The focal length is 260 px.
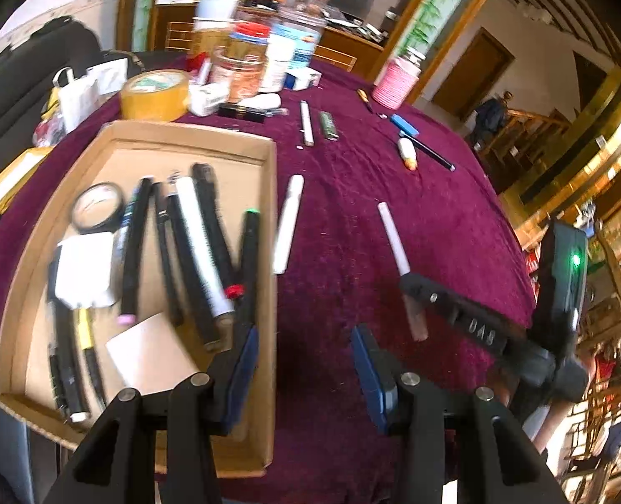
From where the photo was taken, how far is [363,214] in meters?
0.305

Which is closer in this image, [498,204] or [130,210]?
[130,210]

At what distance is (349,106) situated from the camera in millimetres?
481

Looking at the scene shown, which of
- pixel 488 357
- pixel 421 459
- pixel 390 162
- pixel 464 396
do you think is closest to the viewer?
pixel 421 459

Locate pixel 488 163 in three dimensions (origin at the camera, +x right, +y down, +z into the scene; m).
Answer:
(2.288, -1.167, 2.582)

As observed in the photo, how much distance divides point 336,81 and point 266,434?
69.3 centimetres

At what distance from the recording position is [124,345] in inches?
4.62

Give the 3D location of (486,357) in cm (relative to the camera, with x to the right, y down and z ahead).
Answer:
(23.3, 13.5, 25.9)

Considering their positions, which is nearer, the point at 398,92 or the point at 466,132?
the point at 398,92

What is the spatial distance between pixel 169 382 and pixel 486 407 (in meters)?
0.153

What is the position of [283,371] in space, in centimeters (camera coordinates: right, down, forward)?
(-2.0, 9.0, 17.7)

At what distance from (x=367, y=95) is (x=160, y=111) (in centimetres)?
51.0

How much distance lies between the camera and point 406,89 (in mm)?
522

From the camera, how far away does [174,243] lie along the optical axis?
184 mm

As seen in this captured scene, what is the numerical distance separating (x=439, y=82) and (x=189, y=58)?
4.973m

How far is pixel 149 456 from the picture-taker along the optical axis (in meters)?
0.047

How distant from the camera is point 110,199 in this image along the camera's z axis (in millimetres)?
192

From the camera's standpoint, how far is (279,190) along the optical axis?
0.906 ft

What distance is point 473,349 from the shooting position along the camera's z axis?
258mm

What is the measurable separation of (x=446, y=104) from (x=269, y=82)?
16.659 feet

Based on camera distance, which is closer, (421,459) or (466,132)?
(421,459)

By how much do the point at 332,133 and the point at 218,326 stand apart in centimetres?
32.4

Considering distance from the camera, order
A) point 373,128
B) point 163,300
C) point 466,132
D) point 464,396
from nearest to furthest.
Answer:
1. point 464,396
2. point 163,300
3. point 373,128
4. point 466,132
